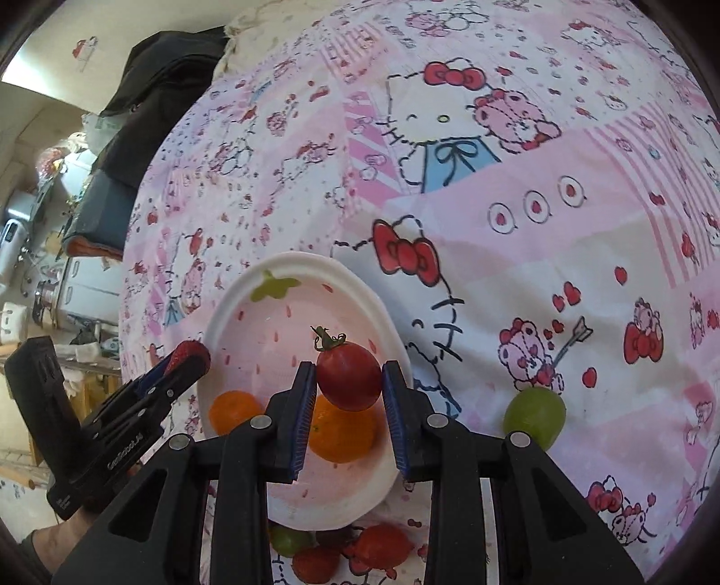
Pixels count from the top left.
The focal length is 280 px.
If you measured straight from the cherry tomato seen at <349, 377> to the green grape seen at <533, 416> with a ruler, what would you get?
83 millimeters
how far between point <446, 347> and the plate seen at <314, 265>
97 millimeters
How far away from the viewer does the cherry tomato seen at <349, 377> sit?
115 millimeters
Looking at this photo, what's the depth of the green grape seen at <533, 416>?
90 millimeters
